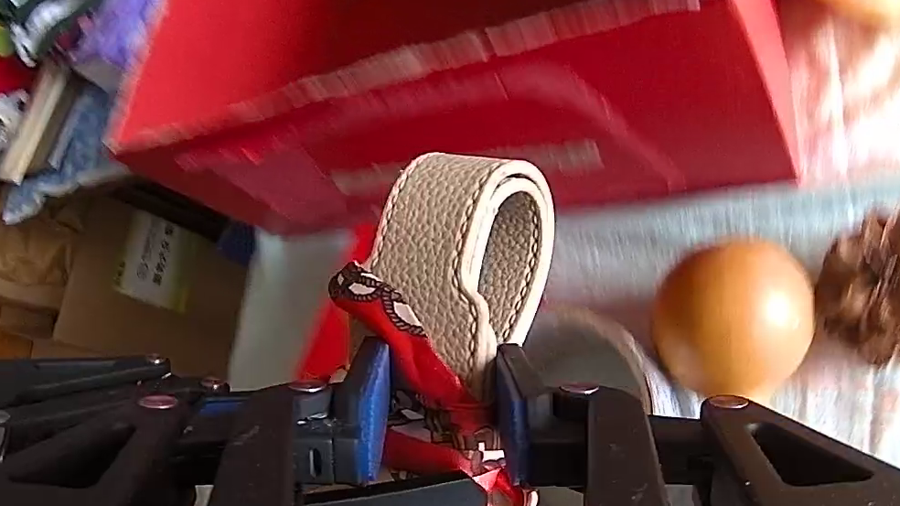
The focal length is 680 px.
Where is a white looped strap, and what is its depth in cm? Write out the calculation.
Pixel: (466, 233)
Edges: (435, 347), (489, 158)
Size in pixels = √((489 − 435)² + (347 − 158)²) = 197 px
Actual size ≈ 4.0 cm
Distance from the camera = focal length × actual size ÷ size in pixels = 680 × 4.0 ÷ 197 = 13.8 cm
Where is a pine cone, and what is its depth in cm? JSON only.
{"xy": [883, 291], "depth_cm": 17.3}
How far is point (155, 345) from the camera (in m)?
1.34
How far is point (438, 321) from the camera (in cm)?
13.1
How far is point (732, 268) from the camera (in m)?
0.18
